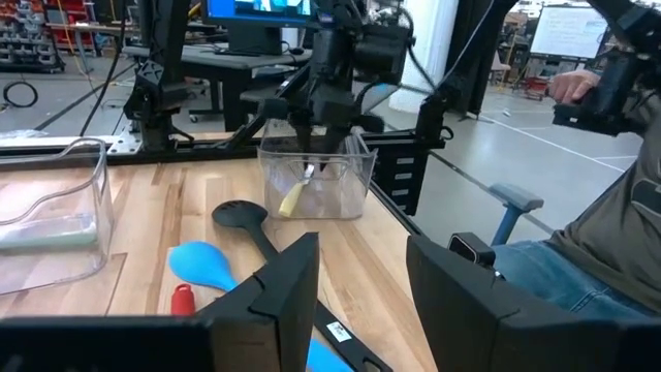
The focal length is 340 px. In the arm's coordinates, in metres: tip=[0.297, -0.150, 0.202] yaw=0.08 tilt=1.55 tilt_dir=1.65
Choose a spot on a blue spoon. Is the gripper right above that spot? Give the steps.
Blue spoon: at (198, 261)
Where the gripper would land: below the picture
Error right in the picture ≈ -0.150 m
Error up in the picture ≈ 0.233 m
Picture right, in the arm's axes = (cos(yaw), sin(yaw)) = (cos(0.08), sin(0.08)) = (0.997, 0.080)
Picture up, in the arm's axes = (-sin(yaw), cos(yaw)) = (-0.080, 0.997)
Move = error right × picture right + error up × picture up = -0.150 × (0.997, 0.080) + 0.233 × (-0.080, 0.997) = (-0.168, 0.220) m
Goal = tip + move = (0.297, -0.150) + (-0.168, 0.220) = (0.129, 0.070) m
Length of the move = √((-0.168)² + 0.220²) = 0.277 m
Lined up (within 0.02 m)? 0.277 ≥ 0.02, so no
